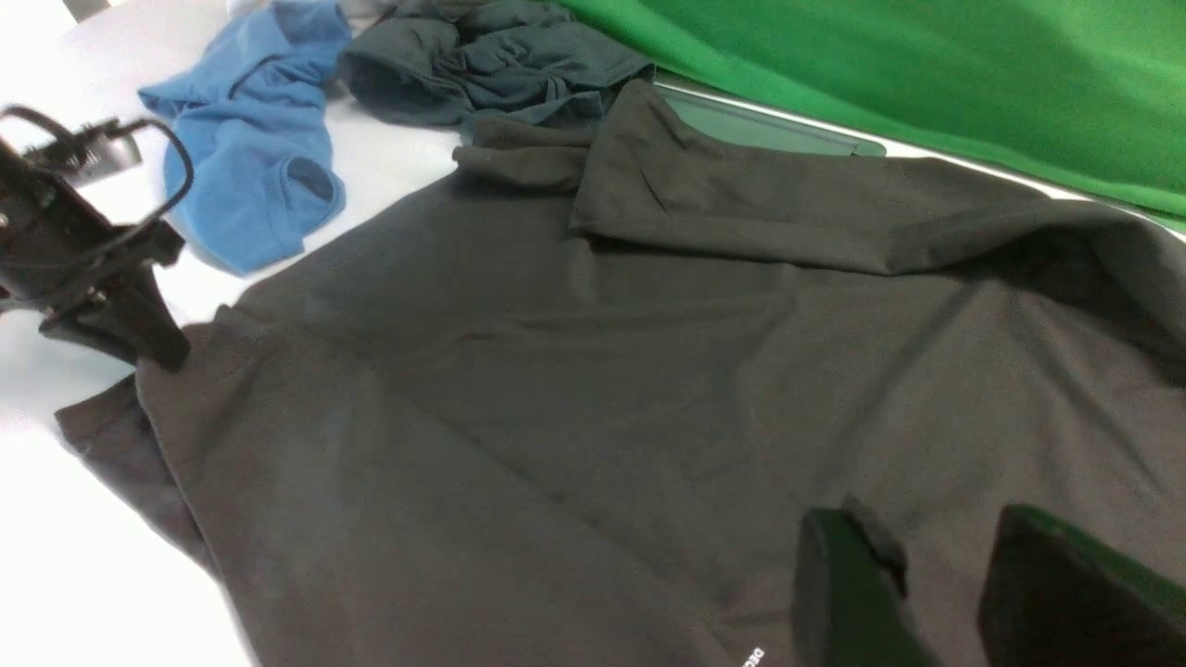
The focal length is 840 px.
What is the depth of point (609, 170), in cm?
57.9
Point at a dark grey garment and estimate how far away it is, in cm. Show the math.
Location: (450, 63)
Edge pixels: (339, 60), (653, 65)
Apparent size = sqrt((653 - 339)^2 + (65 - 60)^2) = 314 px
Physical size: about 26.0 cm
Depth = focal length * physical size / apparent size = 840 * 26.0 / 314 = 69.6 cm
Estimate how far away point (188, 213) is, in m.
0.625
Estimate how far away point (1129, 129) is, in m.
0.545
